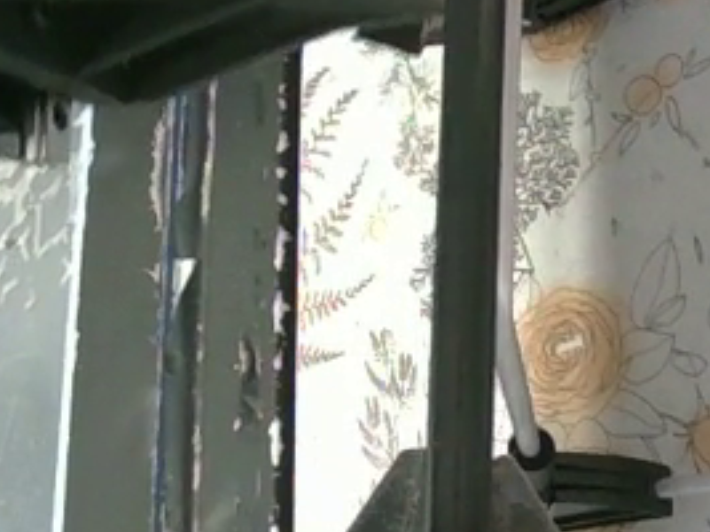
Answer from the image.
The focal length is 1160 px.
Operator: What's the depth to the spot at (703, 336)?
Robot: The z-distance from the camera to the spot at (703, 336) is 11.6 in.
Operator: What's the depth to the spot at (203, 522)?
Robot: The z-distance from the camera to the spot at (203, 522) is 16.0 in.
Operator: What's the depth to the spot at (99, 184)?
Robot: The z-distance from the camera to the spot at (99, 184) is 20.0 in.
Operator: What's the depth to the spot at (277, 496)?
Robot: The z-distance from the camera to the spot at (277, 496) is 15.1 in.
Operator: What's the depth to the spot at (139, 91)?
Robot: The z-distance from the camera to the spot at (139, 91) is 9.9 in.
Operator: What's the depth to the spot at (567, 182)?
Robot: The z-distance from the camera to the spot at (567, 182) is 13.4 in.
